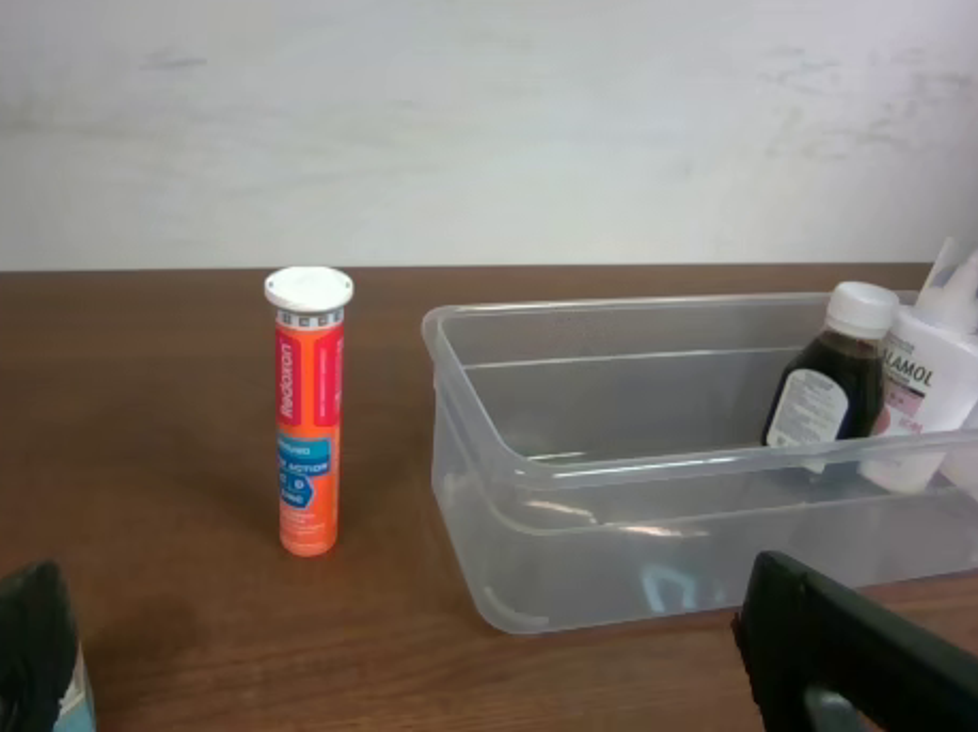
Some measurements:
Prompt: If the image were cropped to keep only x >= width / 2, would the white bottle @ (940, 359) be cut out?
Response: no

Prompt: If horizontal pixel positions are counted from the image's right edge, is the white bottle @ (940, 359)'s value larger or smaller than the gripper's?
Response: smaller

